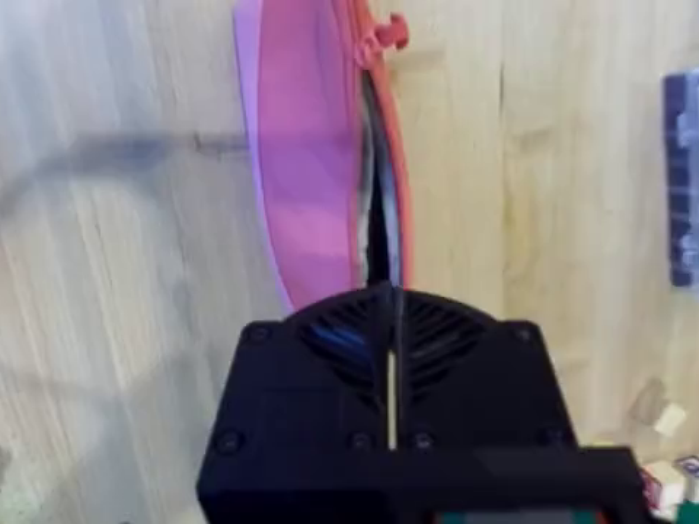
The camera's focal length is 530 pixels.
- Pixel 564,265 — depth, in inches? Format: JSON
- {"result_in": 16.8}
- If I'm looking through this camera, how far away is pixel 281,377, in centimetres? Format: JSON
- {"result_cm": 13.0}
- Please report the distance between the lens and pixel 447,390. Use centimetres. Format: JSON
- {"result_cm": 12.4}
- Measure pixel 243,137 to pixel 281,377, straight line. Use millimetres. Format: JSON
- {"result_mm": 232}
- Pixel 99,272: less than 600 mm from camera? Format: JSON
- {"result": true}
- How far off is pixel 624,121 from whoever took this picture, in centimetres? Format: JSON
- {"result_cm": 40.6}
